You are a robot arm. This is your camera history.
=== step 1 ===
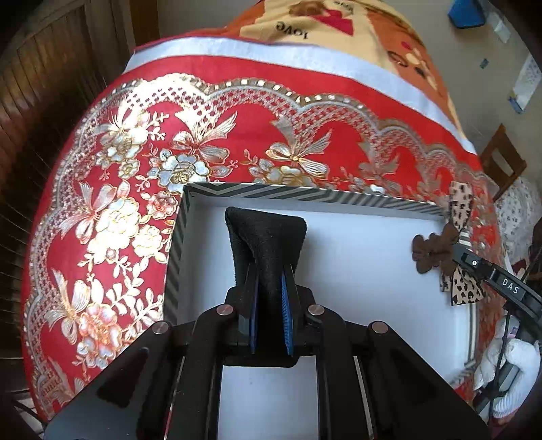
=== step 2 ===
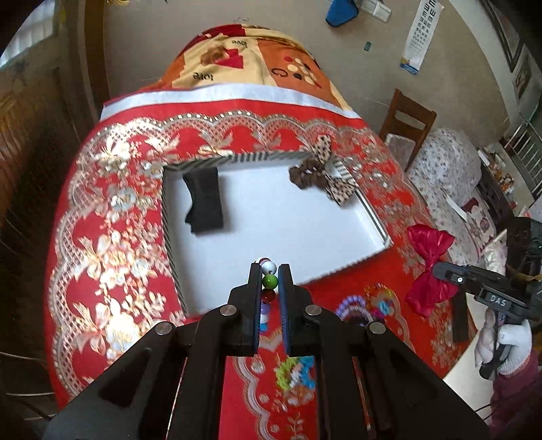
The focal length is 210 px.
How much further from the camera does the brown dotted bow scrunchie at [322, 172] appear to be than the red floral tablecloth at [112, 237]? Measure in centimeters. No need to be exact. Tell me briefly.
My estimate is 13 cm.

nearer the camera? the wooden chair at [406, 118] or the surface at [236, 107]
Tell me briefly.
The surface at [236, 107] is in front.

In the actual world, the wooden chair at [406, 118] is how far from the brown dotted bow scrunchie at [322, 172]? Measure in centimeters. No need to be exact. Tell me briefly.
96 cm

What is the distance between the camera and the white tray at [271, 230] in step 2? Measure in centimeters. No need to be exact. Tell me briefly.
It's roughly 31 cm from the lens.

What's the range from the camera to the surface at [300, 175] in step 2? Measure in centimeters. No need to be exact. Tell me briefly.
That's 36 cm.

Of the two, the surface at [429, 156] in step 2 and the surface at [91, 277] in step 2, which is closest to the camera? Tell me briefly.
That would be the surface at [91, 277] in step 2.

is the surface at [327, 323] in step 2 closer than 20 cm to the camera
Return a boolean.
true

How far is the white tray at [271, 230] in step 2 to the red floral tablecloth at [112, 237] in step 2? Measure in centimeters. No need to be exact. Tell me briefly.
I'd say 24 cm.

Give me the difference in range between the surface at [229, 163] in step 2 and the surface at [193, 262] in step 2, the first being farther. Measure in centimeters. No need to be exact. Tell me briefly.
Roughly 8 cm.

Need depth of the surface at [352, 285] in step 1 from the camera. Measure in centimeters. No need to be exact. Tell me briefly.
About 17 cm.

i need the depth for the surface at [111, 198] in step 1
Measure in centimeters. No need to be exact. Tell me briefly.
17 cm from the camera.

